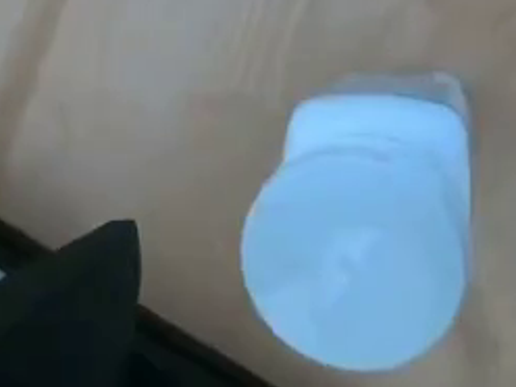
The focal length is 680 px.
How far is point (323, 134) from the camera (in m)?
0.12
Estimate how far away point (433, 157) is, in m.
0.12
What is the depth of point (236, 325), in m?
0.21
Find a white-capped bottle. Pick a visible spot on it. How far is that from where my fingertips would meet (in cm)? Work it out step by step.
Where the fingertips would meet: pixel (361, 253), depth ≈ 11.0 cm
White-capped bottle: pixel (360, 238), depth ≈ 11.0 cm
Forward = object depth − fingertip depth = 11.0 − 11.0 = 0.0 cm
Right of the fingertips ≈ 0.0 cm
Down from the fingertips ≈ -0.2 cm
Straight-line distance = √(forward² + right² + down²) = √(0.0² + 0.0² + (-0.2)²) = 0.2 cm
